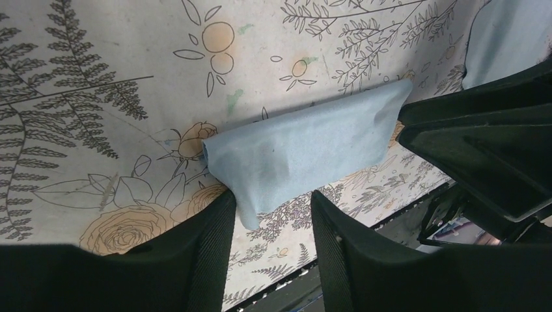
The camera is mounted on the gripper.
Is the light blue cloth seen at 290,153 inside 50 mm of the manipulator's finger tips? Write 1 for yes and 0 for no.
1
